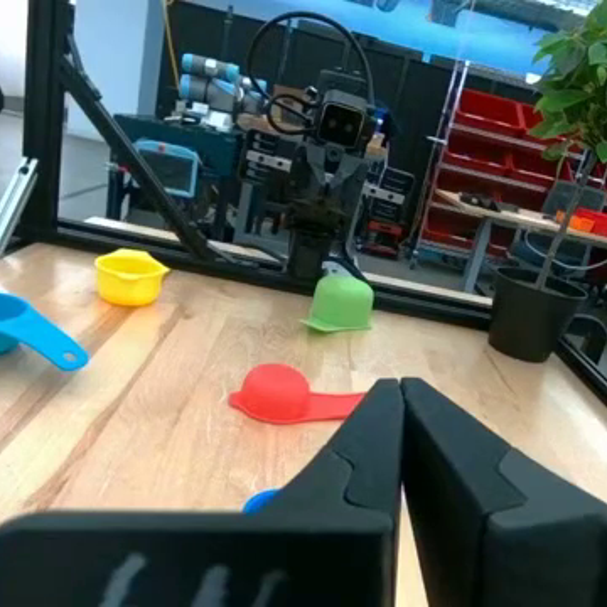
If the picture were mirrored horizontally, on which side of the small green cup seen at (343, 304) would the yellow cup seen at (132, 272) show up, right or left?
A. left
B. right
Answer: B. right
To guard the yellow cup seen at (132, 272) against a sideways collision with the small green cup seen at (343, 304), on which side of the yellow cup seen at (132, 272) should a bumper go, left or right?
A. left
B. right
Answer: B. right
